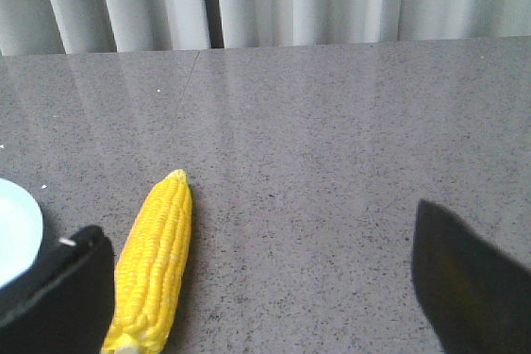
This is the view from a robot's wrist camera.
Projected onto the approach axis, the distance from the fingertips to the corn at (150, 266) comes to 16.4 centimeters.
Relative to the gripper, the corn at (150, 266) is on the left.
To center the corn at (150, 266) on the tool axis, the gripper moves 7.6 centimeters left and 12.7 centimeters down.
